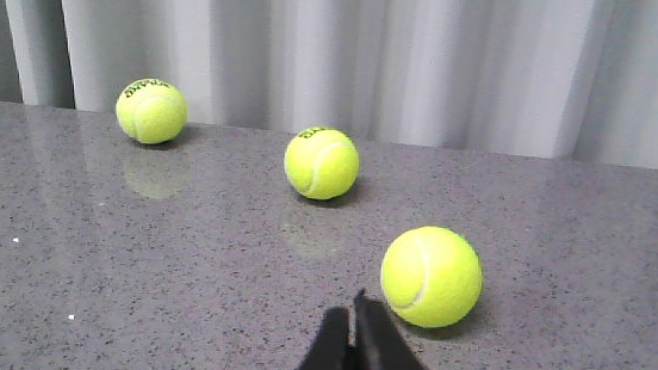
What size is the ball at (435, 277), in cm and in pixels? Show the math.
Actual size ≈ 6.6 cm
Opposite edges: (380, 277), (482, 277)
Apparent size = 482 - 380 = 102 px
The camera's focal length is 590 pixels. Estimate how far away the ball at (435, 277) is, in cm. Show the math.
Depth = focal length × actual size / apparent size = 590 × 6.6 / 102 = 38.2 cm
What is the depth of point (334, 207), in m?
0.539
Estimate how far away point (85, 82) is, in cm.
68.2
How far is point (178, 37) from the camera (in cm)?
65.5
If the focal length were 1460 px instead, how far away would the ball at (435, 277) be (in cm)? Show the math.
Depth = focal length × actual size / apparent size = 1460 × 6.6 / 102 = 94.5 cm
